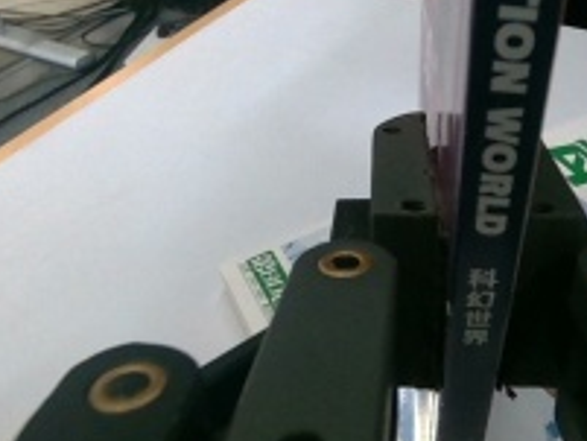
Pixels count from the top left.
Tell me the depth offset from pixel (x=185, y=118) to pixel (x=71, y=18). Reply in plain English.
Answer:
Pixel (x=71, y=18) is 164 cm farther back.
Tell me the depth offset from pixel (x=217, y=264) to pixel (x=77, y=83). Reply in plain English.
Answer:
Pixel (x=77, y=83) is 147 cm farther back.
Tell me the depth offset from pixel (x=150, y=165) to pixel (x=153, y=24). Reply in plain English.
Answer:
Pixel (x=153, y=24) is 158 cm farther back.
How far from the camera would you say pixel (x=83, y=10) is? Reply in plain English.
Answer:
Its depth is about 214 cm.
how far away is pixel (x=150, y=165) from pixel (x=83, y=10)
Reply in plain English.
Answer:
Estimated: 192 cm.
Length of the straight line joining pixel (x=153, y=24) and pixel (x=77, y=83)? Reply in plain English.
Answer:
Roughly 33 cm in a straight line.
